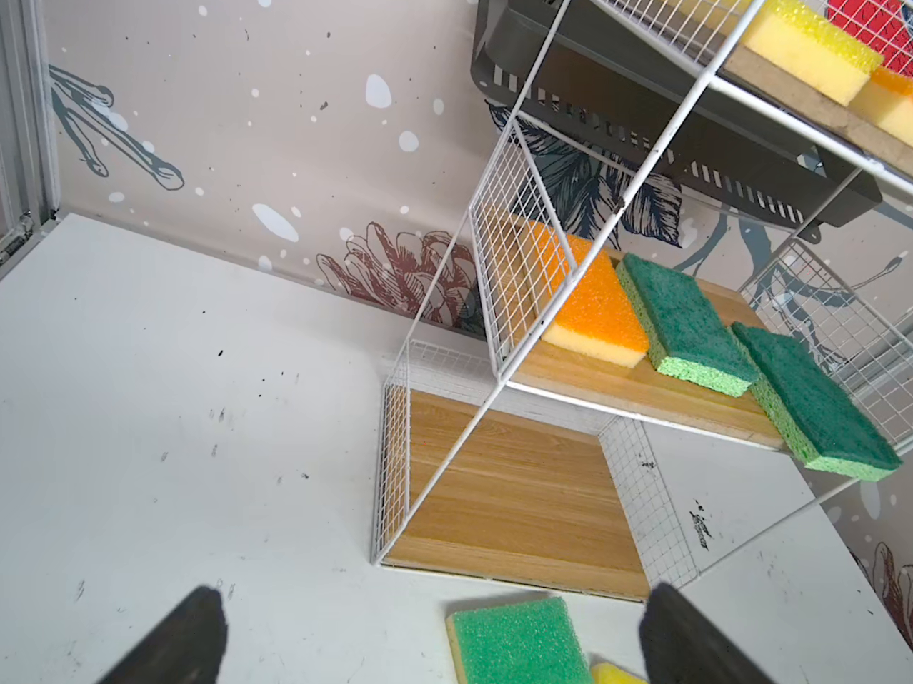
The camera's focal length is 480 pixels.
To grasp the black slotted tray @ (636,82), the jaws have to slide right.
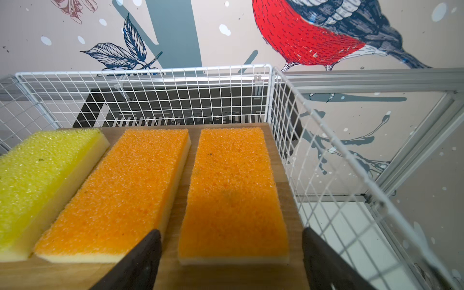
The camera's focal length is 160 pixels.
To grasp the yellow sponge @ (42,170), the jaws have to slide left.
